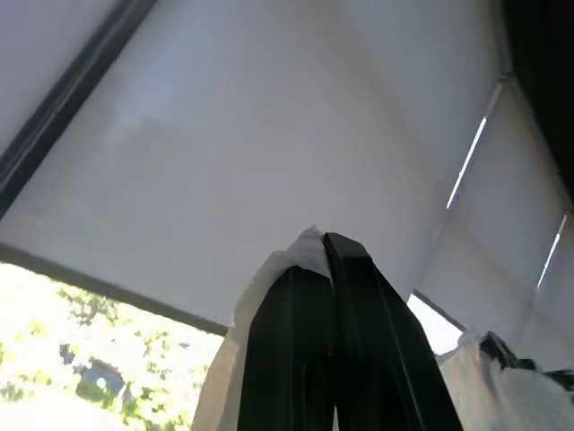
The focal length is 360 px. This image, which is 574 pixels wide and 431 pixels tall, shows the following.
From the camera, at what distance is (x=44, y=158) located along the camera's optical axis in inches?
19.44

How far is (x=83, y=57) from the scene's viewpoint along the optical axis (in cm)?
49.1

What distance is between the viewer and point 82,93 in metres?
0.490

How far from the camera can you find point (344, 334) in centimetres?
6.3

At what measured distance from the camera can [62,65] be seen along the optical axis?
476 millimetres

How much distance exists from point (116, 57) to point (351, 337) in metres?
0.601

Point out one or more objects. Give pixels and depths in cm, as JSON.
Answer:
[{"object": "white bag", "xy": [305, 247], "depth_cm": 8.7}]

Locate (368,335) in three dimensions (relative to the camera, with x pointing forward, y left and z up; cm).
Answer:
(6.1, -1.4, -2.1)

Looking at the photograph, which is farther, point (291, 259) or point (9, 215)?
point (9, 215)

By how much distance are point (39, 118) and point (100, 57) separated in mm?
119

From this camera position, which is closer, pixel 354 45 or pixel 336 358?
pixel 336 358

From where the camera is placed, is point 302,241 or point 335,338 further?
point 302,241

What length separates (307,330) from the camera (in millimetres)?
63

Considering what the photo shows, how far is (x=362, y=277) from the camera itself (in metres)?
0.073

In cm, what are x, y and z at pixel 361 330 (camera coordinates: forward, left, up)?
(6.2, -1.3, -2.0)

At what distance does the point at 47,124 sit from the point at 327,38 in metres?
0.624

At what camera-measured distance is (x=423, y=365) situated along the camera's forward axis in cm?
6.1

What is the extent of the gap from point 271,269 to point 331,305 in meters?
0.022
